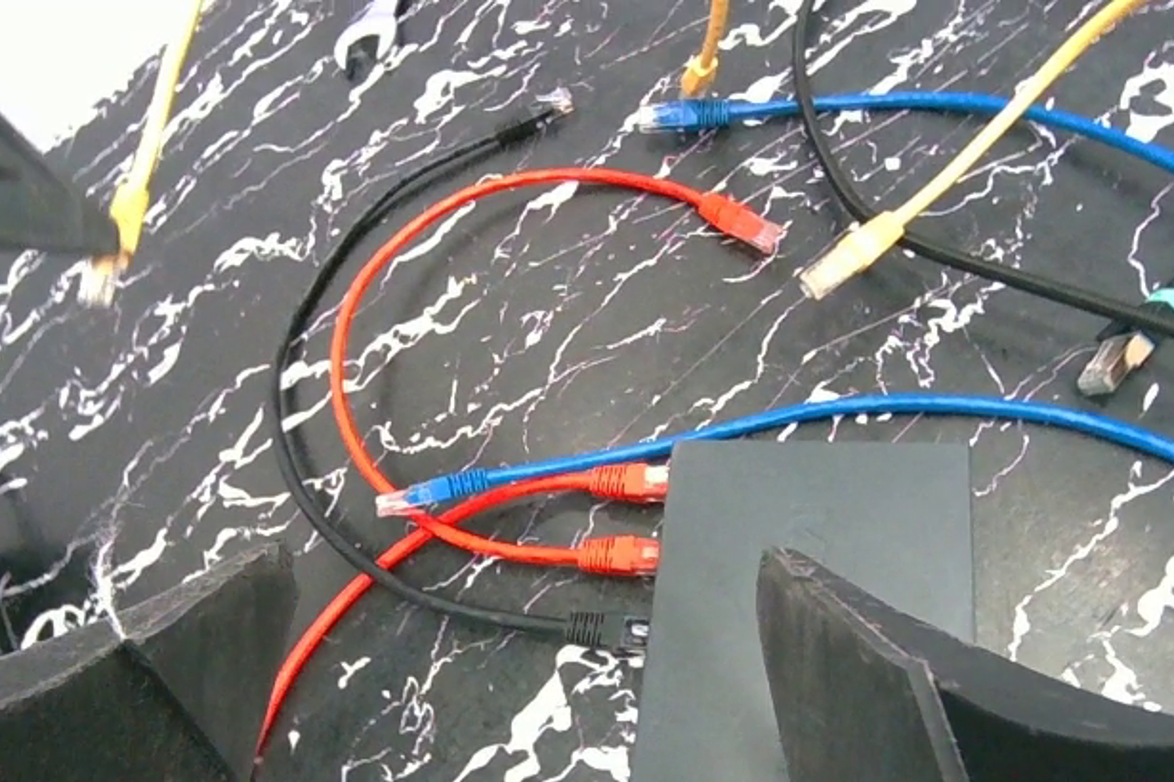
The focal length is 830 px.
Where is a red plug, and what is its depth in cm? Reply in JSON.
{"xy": [619, 554], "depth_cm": 30.1}
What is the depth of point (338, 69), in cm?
51.8
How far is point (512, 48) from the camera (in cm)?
47.1
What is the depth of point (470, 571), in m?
0.336
